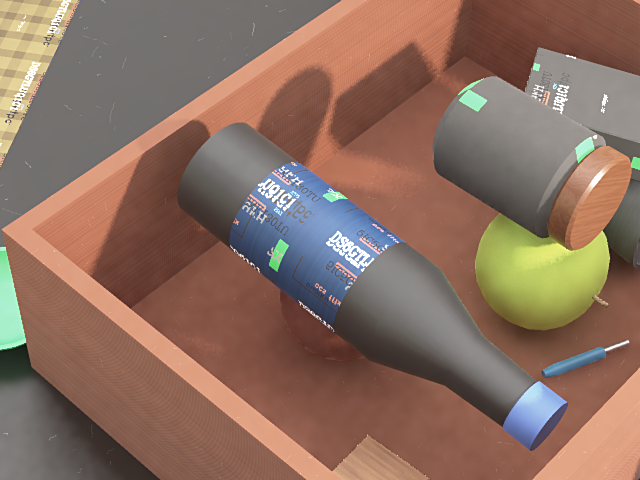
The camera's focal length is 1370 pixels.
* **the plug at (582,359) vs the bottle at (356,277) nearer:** The bottle
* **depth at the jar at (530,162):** 72.3 cm
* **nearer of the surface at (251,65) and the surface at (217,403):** The surface at (217,403)
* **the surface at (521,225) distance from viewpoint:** 74.8 cm
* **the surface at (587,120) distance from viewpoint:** 79.5 cm
